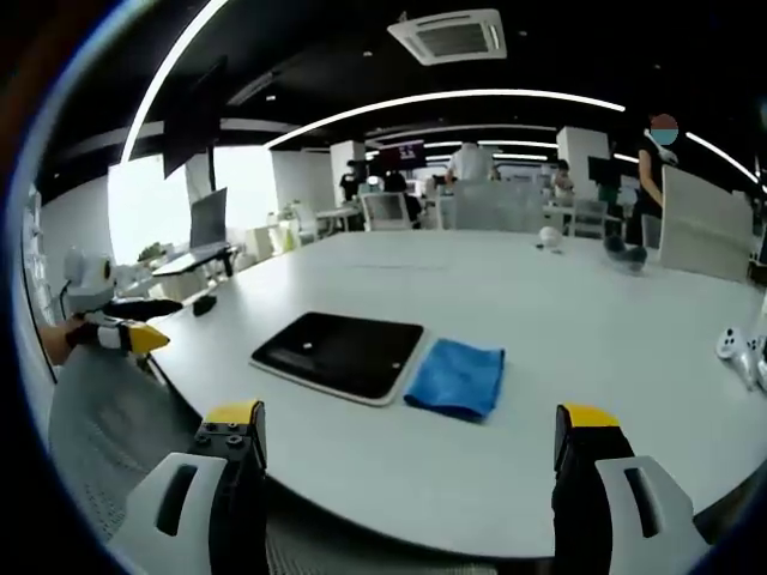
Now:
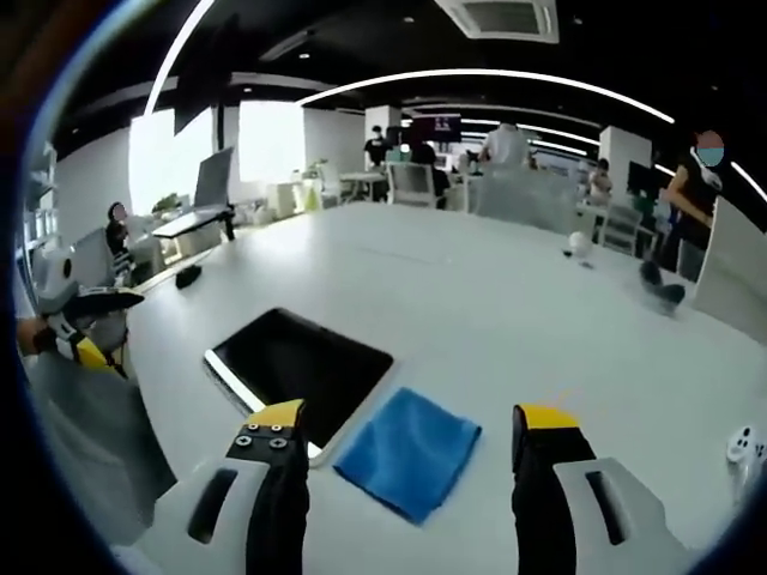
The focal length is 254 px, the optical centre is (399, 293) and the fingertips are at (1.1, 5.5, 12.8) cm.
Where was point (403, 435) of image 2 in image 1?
[450, 366]
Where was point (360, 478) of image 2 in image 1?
[429, 398]
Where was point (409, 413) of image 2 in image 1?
[449, 353]
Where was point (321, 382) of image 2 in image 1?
[372, 351]
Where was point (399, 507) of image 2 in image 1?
[468, 408]
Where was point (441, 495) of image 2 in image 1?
[493, 398]
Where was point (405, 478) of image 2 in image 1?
[463, 389]
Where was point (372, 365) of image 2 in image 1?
[411, 331]
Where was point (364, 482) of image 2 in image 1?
[434, 399]
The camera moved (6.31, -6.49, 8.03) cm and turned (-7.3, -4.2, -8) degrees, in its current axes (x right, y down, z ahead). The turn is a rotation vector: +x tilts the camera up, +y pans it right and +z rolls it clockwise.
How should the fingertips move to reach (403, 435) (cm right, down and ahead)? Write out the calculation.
In image 1: (450, 366)
Lens distortion: too large to triangulate
Estimated depth ≈ 18.7 cm
Right of the camera ≈ 0.3 cm
Down from the camera ≈ 11.8 cm
From the fingertips = (right, down, depth) − fingertips = (0.3, 11.8, 18.7) − (1.1, 5.5, 12.8) = (-0.8, 6.3, 5.9) cm
Between the fingers? no
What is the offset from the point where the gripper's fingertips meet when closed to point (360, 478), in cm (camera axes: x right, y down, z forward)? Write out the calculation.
In image 1: (429, 398)
Lens distortion: too large to triangulate
Estimated depth ≈ 15.5 cm
Right of the camera ≈ -3.0 cm
Down from the camera ≈ 14.2 cm
From the fingertips = (right, down, depth) − fingertips = (-3.0, 14.2, 15.5) − (1.1, 5.5, 12.8) = (-4.1, 8.7, 2.7) cm
Between the fingers? no
